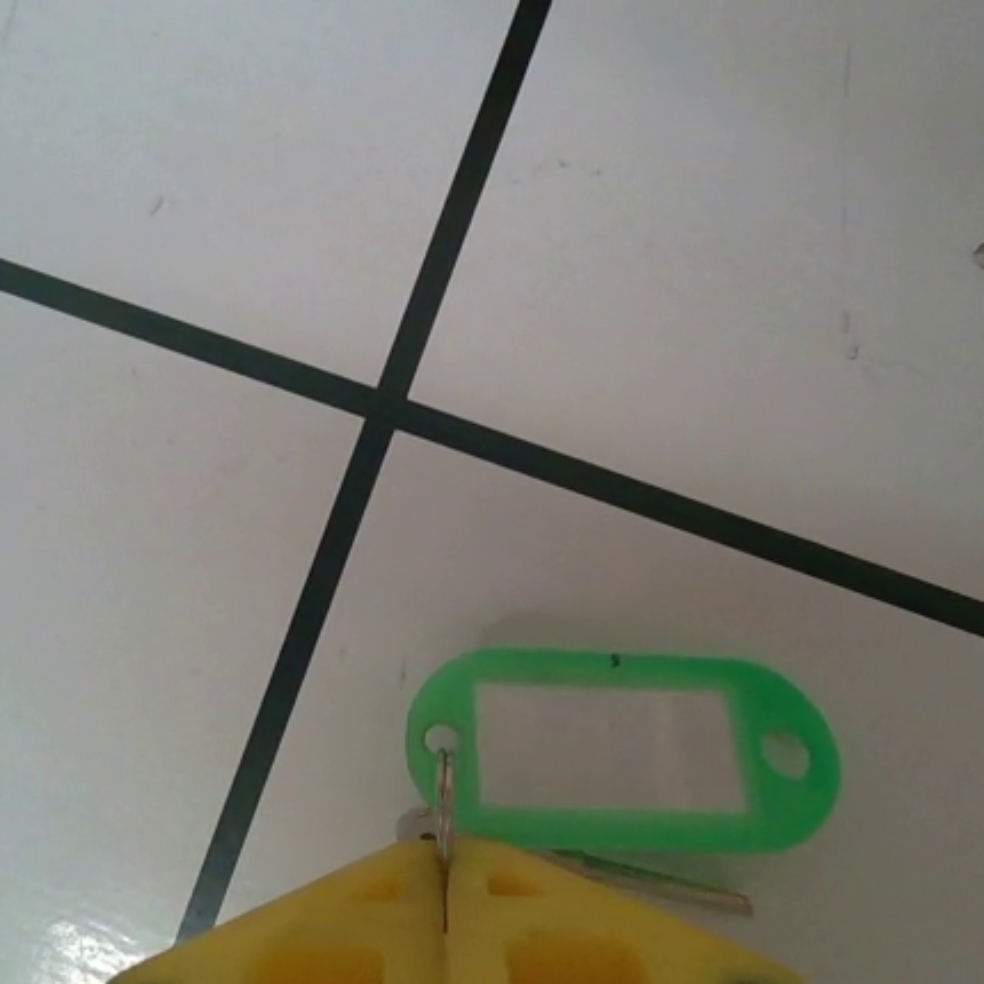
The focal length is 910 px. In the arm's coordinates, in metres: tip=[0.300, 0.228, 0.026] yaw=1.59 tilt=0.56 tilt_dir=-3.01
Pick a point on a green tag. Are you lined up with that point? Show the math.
Green tag: at (575, 708)
Spot straight below the gripper: (453, 854)
Error right in the picture ≈ 0.015 m
Error up in the picture ≈ 0.018 m
Picture right, in the arm's axes = (cos(yaw), sin(yaw)) = (cos(1.59), sin(1.59)) = (-0.019, 1.000)
Picture up, in the arm's axes = (-sin(yaw), cos(yaw)) = (-1.000, -0.019)
Move = error right · picture right + error up · picture up = 0.015 · (-0.019, 1.000) + 0.018 · (-1.000, -0.019) = (-0.018, 0.015) m
Target = tip + move = (0.300, 0.228) + (-0.018, 0.015) = (0.282, 0.243) m
Length of the move = √((-0.018)² + 0.015²) = 0.023 m
Lined up (within 0.02 m)? 0.023 ≥ 0.02, so no
